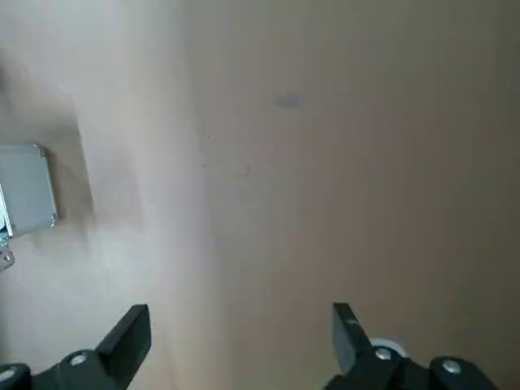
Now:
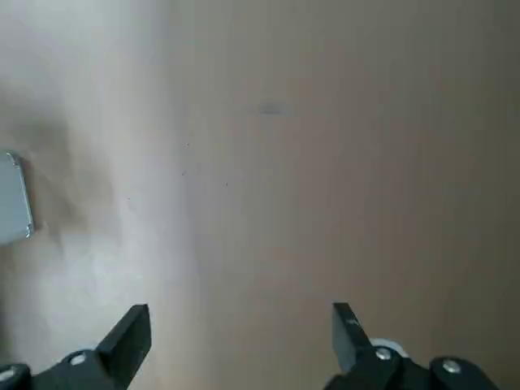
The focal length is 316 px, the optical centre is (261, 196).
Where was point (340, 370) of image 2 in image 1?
on the gripper
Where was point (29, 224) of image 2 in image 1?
[54, 214]
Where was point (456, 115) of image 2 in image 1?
[475, 111]
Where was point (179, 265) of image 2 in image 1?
[196, 255]
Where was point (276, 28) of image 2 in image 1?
[296, 22]
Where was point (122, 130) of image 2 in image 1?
[143, 122]
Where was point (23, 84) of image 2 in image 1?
[49, 77]
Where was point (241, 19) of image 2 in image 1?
[262, 13]
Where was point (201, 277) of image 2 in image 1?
[218, 268]
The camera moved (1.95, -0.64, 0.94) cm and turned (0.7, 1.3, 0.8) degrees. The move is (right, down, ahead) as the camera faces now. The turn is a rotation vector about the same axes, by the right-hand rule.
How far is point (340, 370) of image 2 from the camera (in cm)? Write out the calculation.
In image 1: it moves with the camera, so can't triangulate
Estimated depth: about 63.0 cm
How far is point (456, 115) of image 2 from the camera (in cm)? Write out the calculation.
In image 1: (475, 111)
Lens distortion: small
With the camera's turn undone = (475, 111) rotated by (-0.7, -1.3, -0.8) degrees = (463, 113)
Shift in x = 463 - 456 = 7 px, too small to triangulate
Estimated depth: about 55.2 cm
